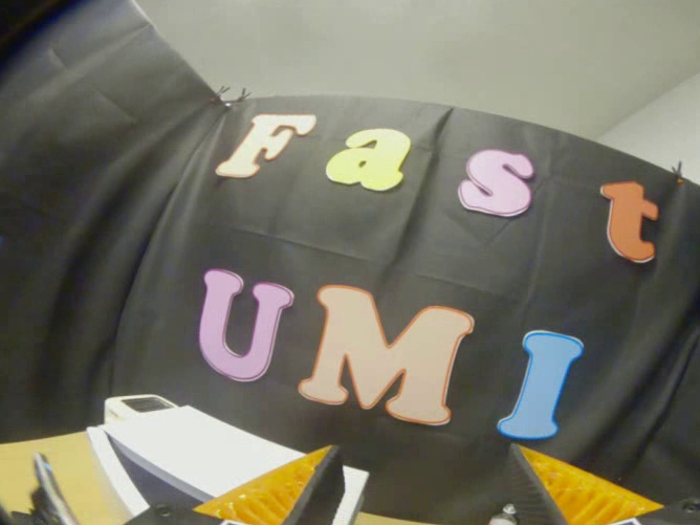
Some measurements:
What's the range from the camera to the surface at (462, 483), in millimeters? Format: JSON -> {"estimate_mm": 623}
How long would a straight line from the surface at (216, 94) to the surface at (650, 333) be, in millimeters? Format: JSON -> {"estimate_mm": 1715}
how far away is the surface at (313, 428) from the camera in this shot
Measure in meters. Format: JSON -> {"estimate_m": 0.748}
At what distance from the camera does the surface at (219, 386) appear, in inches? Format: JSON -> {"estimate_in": 32.0}
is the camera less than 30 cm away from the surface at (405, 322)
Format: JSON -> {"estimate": false}
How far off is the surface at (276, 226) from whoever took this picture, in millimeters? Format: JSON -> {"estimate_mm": 918}
